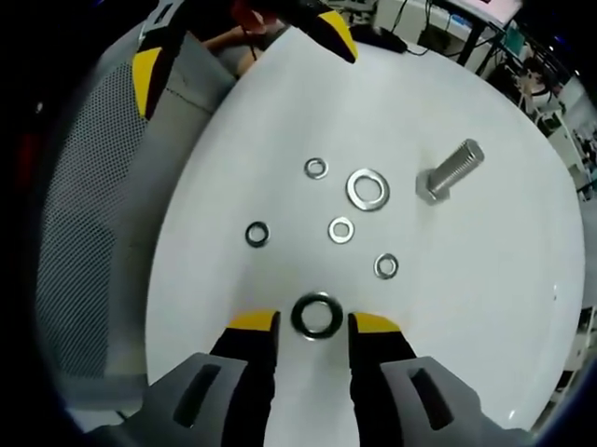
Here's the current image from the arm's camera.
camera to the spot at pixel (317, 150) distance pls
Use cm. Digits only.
15.8
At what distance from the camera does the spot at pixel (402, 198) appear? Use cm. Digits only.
14.5
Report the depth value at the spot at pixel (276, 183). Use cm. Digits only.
15.1
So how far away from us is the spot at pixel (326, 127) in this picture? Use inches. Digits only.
6.5
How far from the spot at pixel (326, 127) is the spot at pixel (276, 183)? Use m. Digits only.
0.072
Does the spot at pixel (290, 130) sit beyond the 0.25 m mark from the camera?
No.
